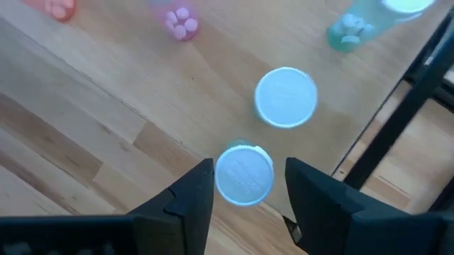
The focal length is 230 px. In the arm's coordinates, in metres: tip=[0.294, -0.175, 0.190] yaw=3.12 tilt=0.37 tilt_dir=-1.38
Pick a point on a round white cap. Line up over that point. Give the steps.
Round white cap: pixel (243, 168)
Spot straight below the gripper: (253, 166)
Offset right in the picture ≈ -0.005 m
Offset up in the picture ≈ 0.001 m
Picture right, in the arm's axes = (cos(yaw), sin(yaw)) = (cos(3.12), sin(3.12)) = (-1.000, 0.022)
Picture up, in the arm's axes = (-sin(yaw), cos(yaw)) = (-0.022, -1.000)
Move = offset right · picture right + offset up · picture up = -0.005 · (-1.000, 0.022) + 0.001 · (-0.022, -1.000) = (0.005, -0.001) m
New position = tip + move = (0.294, -0.175) + (0.005, -0.001) = (0.299, -0.176) m
Distance to move = √(0.005² + (-0.001)²) = 0.005 m
Lined up before the move (within 0.02 m)? 0.005 < 0.02, so yes
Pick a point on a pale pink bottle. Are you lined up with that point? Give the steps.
Pale pink bottle: pixel (175, 14)
Spot straight below the gripper: (253, 166)
Offset right in the picture ≈ -0.055 m
Offset up in the picture ≈ 0.098 m
Picture right, in the arm's axes = (cos(yaw), sin(yaw)) = (cos(3.12), sin(3.12)) = (-1.000, 0.022)
Picture up, in the arm's axes = (-sin(yaw), cos(yaw)) = (-0.022, -1.000)
Move = offset right · picture right + offset up · picture up = -0.055 · (-1.000, 0.022) + 0.098 · (-0.022, -1.000) = (0.053, -0.099) m
New position = tip + move = (0.294, -0.175) + (0.053, -0.099) = (0.347, -0.274) m
Distance to move = √(0.053² + (-0.099)²) = 0.112 m
Lined up (within 0.02 m)? 0.112 ≥ 0.02, so no
